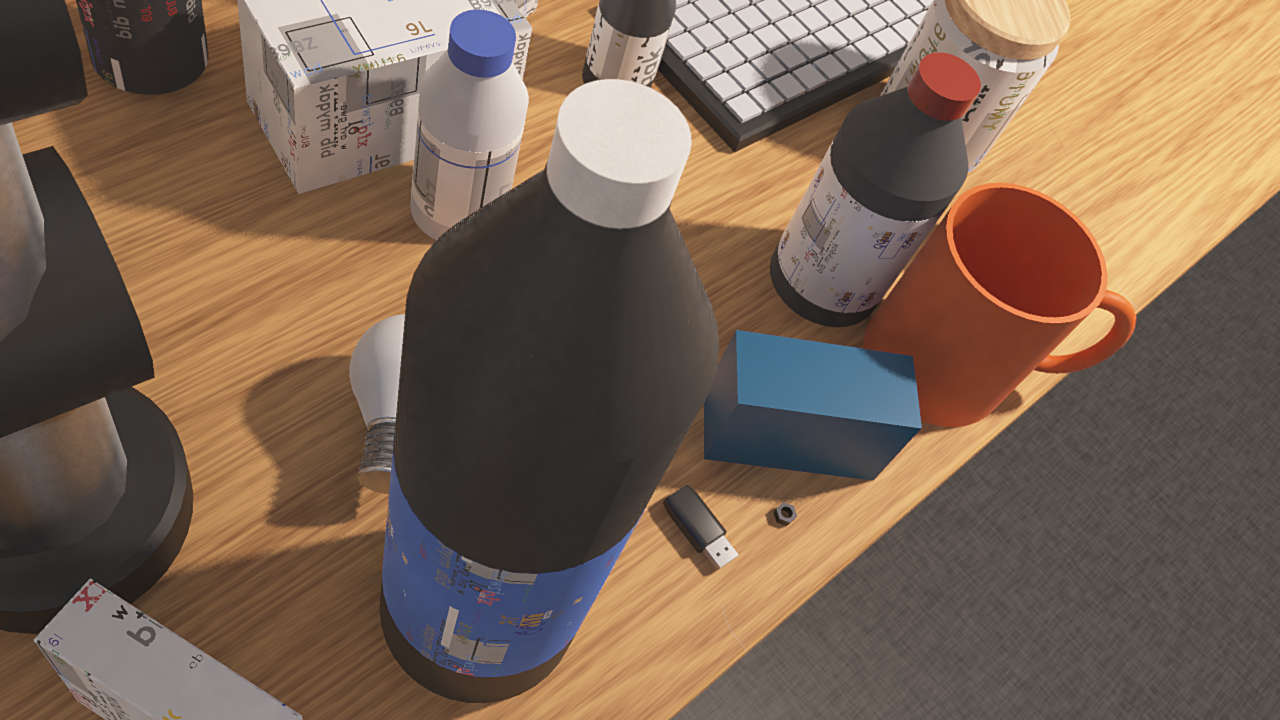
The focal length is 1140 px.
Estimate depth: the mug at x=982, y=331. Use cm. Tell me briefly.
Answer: Estimated at 54.4 cm.
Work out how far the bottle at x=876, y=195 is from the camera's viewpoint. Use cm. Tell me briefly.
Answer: 54.4 cm, roughly.
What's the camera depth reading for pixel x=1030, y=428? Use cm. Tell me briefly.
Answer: Maybe 181.5 cm.
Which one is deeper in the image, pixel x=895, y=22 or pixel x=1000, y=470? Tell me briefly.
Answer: pixel x=1000, y=470
